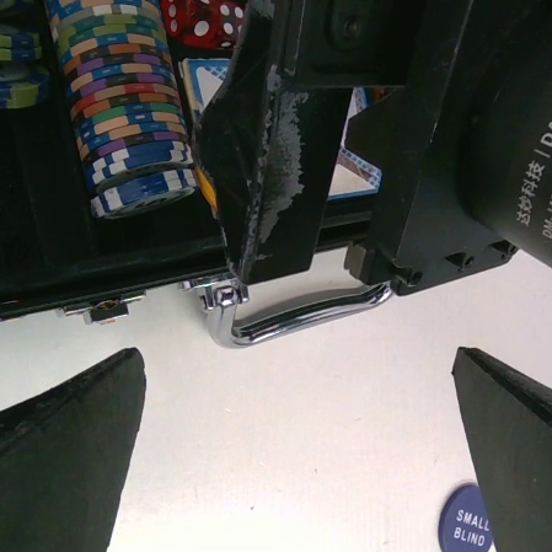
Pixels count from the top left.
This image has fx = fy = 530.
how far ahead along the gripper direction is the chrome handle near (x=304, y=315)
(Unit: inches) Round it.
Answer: 3
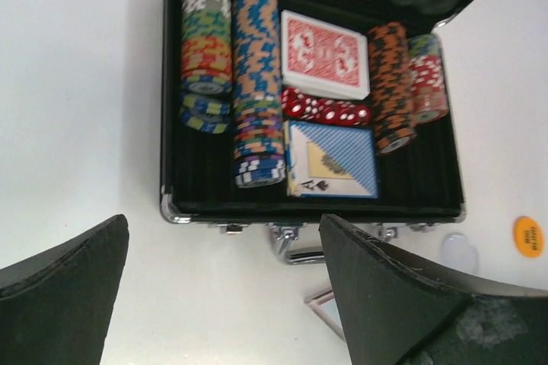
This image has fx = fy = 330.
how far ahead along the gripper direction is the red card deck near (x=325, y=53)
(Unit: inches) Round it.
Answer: 8
